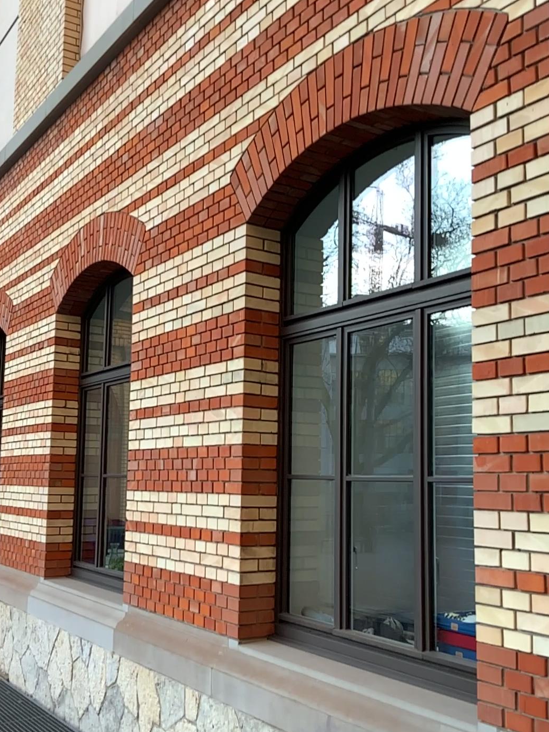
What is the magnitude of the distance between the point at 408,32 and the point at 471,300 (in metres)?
1.34

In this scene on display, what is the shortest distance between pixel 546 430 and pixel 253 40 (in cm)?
309

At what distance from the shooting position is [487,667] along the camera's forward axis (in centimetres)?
308

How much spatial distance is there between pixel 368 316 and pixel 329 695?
1827 millimetres

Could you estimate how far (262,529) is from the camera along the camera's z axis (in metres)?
4.66

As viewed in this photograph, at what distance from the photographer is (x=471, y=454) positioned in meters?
3.19

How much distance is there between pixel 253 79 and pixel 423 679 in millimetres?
3350

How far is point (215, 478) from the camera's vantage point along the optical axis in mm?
4854

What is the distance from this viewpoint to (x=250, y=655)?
4.31 metres

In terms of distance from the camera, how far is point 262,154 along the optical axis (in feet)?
15.5

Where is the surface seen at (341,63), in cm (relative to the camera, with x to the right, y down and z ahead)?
(33, -149, 419)

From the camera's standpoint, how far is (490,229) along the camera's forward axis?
323 centimetres

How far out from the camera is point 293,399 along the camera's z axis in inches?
194

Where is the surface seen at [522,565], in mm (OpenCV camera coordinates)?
(883, 709, 2970)

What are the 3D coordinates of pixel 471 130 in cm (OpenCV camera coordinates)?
(80, -96, 346)

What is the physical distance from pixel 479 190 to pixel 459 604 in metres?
1.84

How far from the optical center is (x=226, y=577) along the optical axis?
471 cm
